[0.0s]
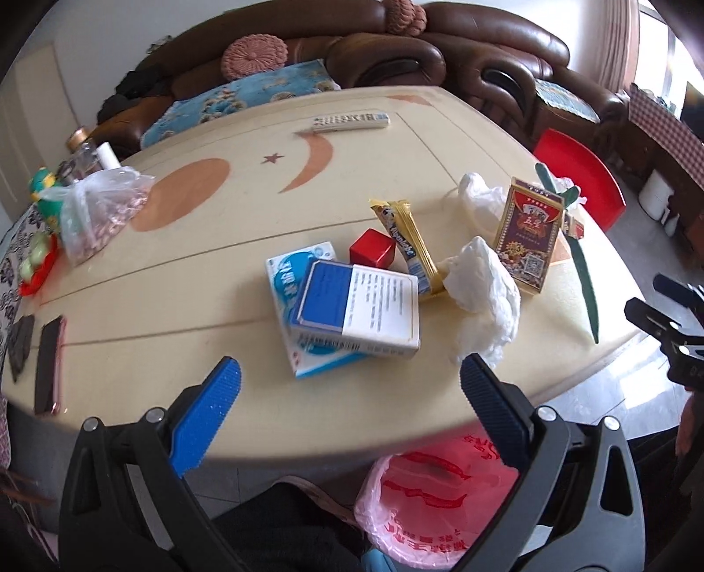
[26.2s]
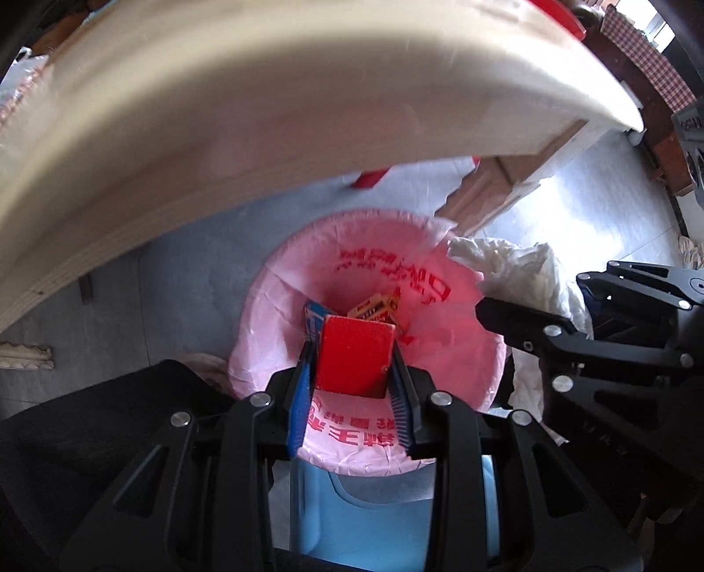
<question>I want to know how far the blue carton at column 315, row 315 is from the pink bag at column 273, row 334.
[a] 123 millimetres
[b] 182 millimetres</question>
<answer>a</answer>
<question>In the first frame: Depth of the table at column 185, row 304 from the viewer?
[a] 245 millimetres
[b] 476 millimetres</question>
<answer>a</answer>
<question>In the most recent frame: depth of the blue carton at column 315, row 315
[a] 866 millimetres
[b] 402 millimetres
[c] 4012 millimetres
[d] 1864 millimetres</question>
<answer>b</answer>
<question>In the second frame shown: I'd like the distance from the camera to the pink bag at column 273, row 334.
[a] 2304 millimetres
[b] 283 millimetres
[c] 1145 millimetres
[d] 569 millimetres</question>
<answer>b</answer>
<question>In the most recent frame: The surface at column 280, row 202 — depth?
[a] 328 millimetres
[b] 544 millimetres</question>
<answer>b</answer>
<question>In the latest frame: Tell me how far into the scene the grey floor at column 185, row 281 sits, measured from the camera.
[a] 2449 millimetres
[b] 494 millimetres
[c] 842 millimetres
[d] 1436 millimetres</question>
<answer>b</answer>
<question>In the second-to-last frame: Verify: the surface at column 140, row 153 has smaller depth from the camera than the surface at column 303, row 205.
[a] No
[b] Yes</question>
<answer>a</answer>
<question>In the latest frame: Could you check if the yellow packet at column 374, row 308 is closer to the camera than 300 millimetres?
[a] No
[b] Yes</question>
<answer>a</answer>
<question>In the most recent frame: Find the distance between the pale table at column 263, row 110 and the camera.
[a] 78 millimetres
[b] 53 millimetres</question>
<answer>a</answer>
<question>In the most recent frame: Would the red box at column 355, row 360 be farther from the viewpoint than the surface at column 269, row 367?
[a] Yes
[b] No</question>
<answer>b</answer>
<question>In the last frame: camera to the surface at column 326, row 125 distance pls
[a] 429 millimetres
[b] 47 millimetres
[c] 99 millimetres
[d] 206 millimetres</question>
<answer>c</answer>
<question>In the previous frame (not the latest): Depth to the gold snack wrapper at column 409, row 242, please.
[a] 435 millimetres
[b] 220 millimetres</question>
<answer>b</answer>
